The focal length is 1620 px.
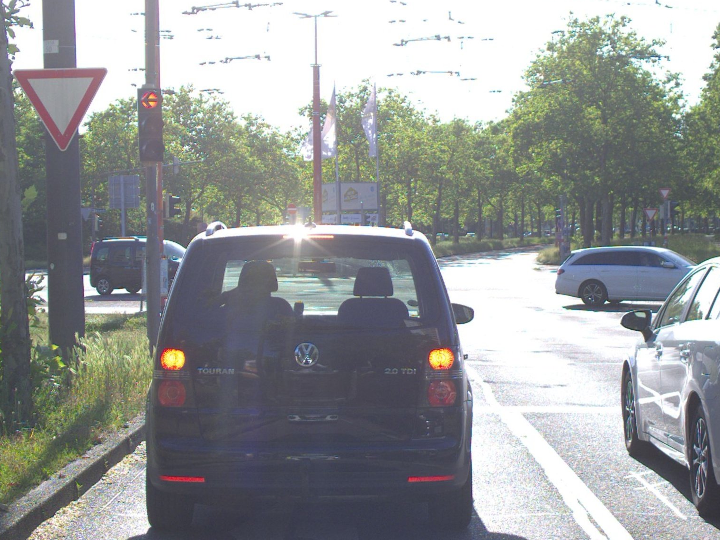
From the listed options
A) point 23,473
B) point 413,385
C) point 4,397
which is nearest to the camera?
point 413,385

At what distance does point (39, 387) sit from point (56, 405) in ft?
0.95

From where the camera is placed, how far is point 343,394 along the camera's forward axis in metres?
8.07

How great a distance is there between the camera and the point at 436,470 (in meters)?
7.96

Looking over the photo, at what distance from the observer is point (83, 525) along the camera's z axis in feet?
29.1

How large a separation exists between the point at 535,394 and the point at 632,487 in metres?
6.28

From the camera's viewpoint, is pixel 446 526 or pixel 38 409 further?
pixel 38 409

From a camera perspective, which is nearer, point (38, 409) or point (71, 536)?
point (71, 536)

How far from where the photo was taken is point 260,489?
7.93m

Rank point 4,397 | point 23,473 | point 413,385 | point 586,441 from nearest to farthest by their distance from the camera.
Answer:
point 413,385
point 23,473
point 4,397
point 586,441

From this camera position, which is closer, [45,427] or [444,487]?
[444,487]

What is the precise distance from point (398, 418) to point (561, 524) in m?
1.17

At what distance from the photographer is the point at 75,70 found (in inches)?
571

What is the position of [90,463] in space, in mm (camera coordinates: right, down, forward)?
(-1733, 1232, 10431)

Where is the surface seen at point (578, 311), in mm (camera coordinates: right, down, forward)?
(5046, 958, 37447)

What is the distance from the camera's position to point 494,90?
133 ft

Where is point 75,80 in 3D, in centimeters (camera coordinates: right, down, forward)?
(-254, -168, 1446)

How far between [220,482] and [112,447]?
3.41 m

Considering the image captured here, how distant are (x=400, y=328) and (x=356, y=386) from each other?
14.1 inches

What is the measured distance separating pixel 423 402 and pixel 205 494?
1171 mm

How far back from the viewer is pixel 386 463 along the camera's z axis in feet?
26.1

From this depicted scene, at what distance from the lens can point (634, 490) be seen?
399 inches

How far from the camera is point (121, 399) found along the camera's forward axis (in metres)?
13.4
